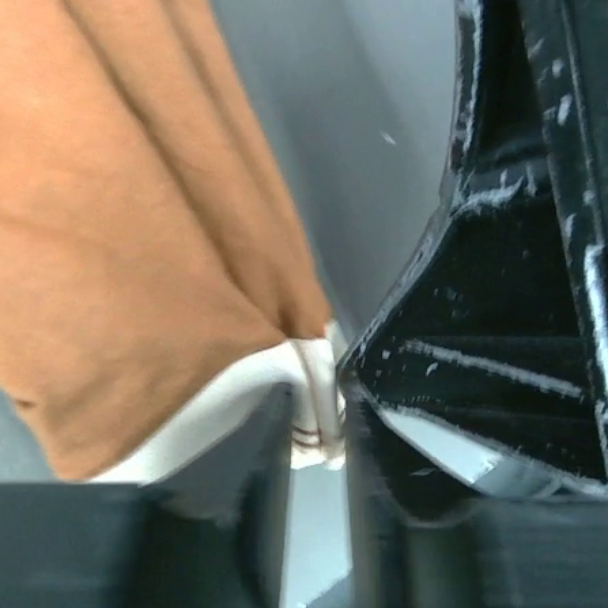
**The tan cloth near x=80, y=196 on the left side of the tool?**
yes

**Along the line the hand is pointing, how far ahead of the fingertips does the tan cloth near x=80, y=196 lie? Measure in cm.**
2.2 centimetres

